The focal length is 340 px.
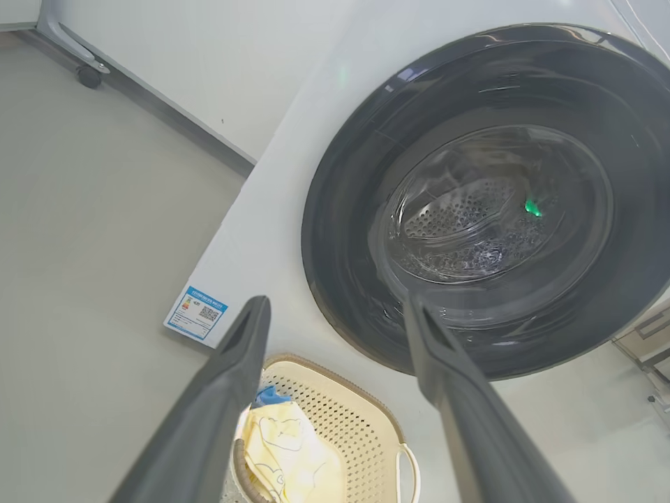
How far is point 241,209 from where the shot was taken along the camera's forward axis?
428mm

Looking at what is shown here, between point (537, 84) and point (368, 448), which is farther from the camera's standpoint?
point (368, 448)

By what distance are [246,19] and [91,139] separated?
1.616ft

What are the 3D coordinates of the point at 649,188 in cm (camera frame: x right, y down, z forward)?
(34.4, -6.9, 36.9)

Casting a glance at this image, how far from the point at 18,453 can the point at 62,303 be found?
241mm

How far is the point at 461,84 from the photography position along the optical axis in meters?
0.342

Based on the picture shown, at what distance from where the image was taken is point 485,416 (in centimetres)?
6.6

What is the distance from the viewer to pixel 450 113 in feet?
1.185

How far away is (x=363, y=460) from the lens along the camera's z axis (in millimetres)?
564

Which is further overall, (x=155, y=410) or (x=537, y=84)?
(x=155, y=410)

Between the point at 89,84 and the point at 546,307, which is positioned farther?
the point at 89,84

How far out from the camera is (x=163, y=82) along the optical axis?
3.122 feet

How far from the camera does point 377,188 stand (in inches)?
16.23

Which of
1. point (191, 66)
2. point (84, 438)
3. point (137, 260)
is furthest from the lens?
point (191, 66)

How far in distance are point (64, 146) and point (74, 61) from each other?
1.157ft

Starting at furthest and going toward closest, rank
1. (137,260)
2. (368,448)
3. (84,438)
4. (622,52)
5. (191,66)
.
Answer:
(191,66) → (137,260) → (368,448) → (84,438) → (622,52)

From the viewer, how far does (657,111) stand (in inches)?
13.03

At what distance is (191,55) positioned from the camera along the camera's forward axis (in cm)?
91.9

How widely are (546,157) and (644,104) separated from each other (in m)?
0.098

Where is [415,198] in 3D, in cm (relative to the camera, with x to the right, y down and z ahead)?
(10.6, -7.0, 45.7)

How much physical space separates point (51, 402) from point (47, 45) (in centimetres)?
104.4

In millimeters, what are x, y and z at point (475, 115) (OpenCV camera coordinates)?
(148, -143, 366)

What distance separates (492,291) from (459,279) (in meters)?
0.055
